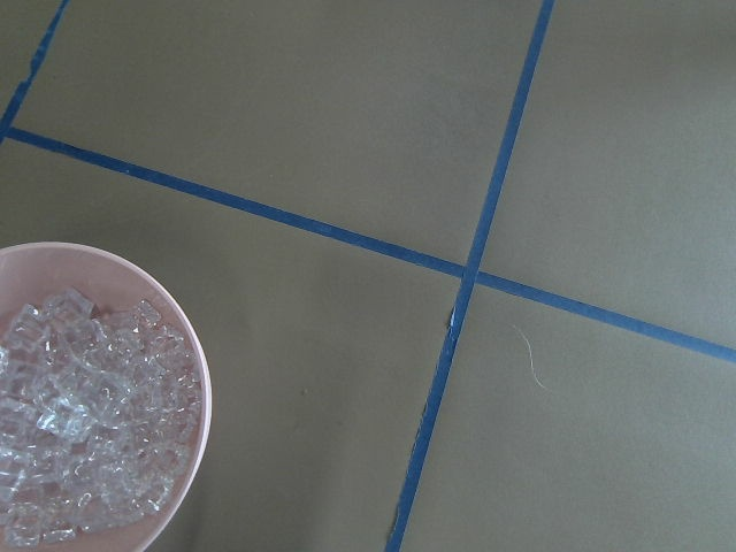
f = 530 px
Question: Please report the distance between the lens and the surface at (431, 255). Tell me briefly.
Answer: Maybe 42.2 cm.

Question: Tell me how far into the scene the surface at (159, 144) sits, measured from the camera. Tell me briefly.
Answer: Estimated at 43.6 cm.

Question: The surface at (166, 38) — depth? Tell me briefly.
Answer: It's about 45.6 cm away.

